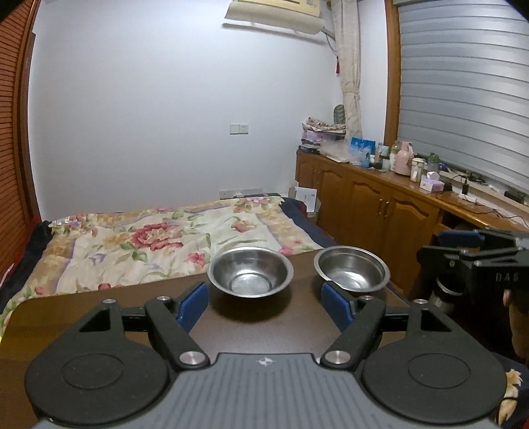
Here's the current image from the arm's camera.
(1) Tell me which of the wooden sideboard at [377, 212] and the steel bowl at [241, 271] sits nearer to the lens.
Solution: The closer one is the steel bowl.
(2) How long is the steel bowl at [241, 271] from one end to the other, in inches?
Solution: 5.0 in, roughly.
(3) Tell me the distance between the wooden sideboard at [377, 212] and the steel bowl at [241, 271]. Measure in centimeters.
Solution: ~125.3 cm
